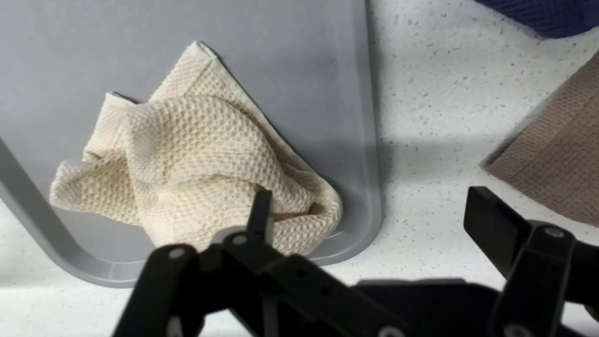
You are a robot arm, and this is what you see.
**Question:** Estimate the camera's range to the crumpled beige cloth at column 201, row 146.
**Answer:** 253 mm

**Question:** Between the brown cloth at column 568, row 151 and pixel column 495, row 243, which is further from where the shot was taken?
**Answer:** the brown cloth at column 568, row 151

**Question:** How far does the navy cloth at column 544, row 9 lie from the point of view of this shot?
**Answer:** 211 mm

